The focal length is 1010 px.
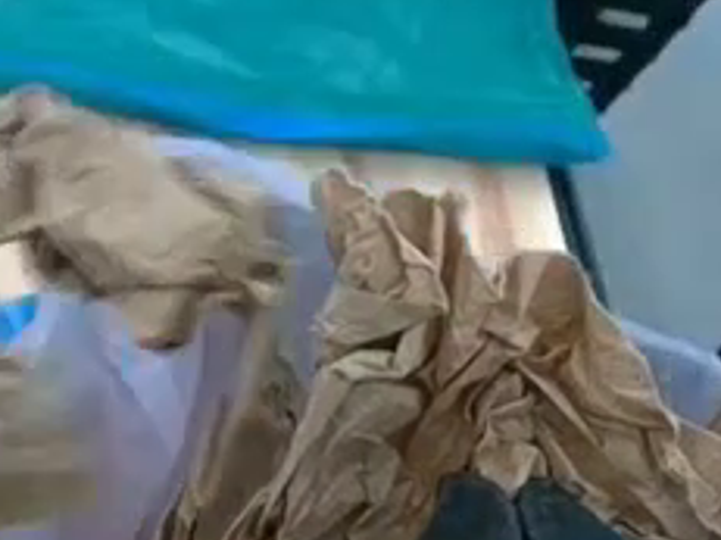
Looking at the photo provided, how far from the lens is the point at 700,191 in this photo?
182.9cm

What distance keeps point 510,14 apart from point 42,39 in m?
0.292

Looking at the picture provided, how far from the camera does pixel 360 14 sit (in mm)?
625

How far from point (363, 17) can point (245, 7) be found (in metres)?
0.073

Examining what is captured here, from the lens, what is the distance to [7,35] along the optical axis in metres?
0.525

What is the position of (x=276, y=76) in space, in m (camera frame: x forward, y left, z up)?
(0.579, 0.046, 0.107)

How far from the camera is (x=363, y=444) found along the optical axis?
5.22 inches

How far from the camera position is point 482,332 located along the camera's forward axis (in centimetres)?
13.5

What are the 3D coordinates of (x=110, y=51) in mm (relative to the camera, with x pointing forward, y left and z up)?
(544, 128, 112)

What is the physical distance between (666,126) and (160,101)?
1515 millimetres

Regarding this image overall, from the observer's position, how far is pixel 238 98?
562 mm

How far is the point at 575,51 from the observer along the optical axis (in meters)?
0.868

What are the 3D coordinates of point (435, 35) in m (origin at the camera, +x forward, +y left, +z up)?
(0.634, -0.047, 0.143)

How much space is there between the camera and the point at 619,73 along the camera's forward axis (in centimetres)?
89.9

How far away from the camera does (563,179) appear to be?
657 mm
